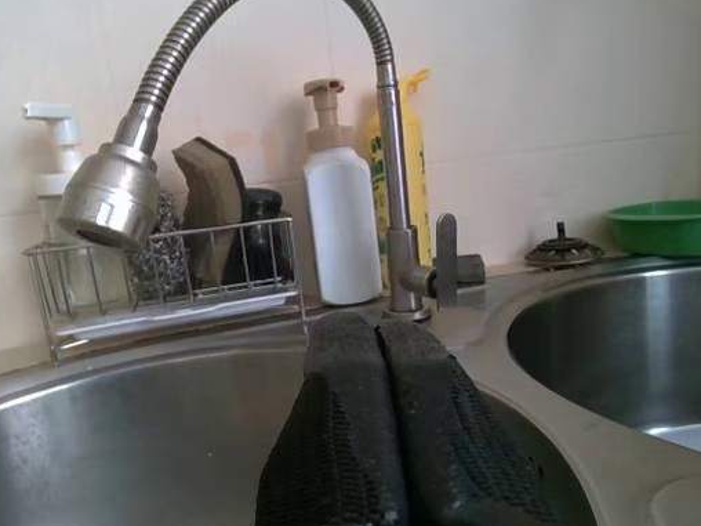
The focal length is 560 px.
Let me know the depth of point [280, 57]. 48.9 cm.
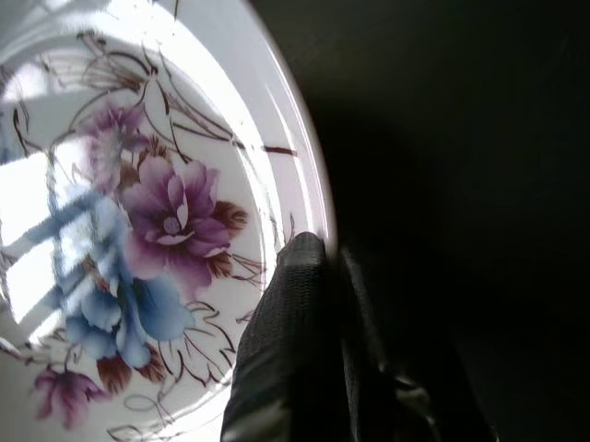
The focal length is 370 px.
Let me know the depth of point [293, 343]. 6.2 cm.
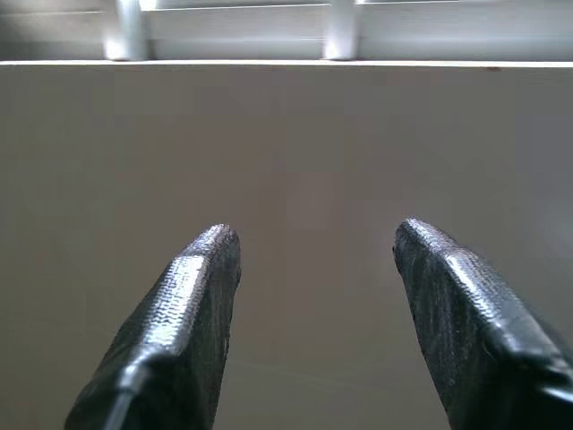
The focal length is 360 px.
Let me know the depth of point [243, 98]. 20.5 cm.
